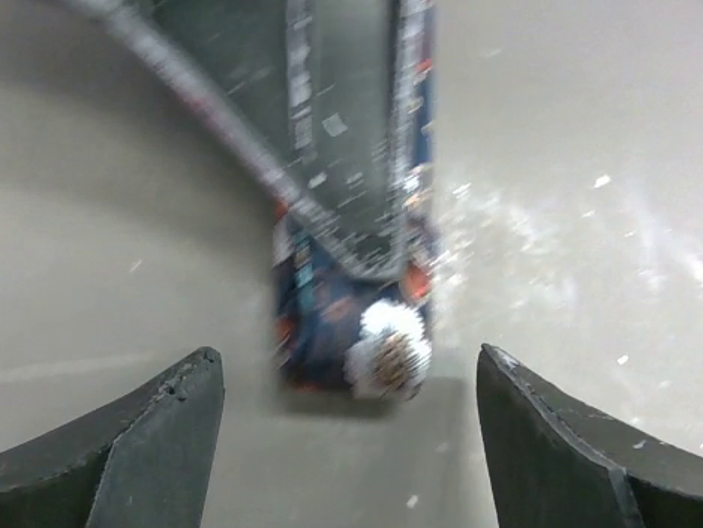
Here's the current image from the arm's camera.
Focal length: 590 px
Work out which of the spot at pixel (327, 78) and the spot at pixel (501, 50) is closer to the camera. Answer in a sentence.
It looks like the spot at pixel (327, 78) is nearer.
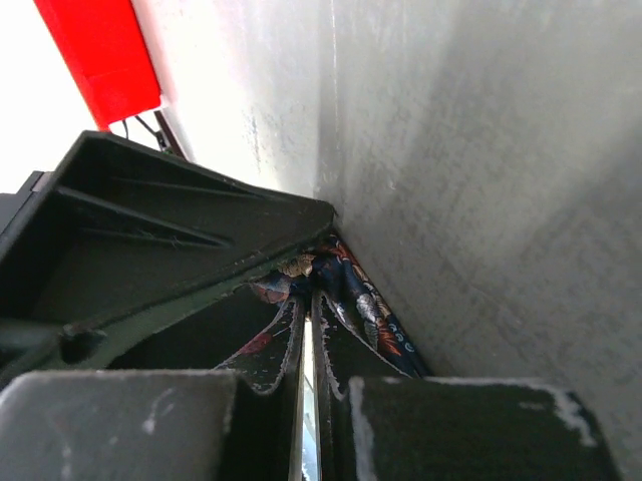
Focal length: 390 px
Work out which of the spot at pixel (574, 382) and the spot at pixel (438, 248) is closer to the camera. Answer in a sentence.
It looks like the spot at pixel (574, 382) is nearer.
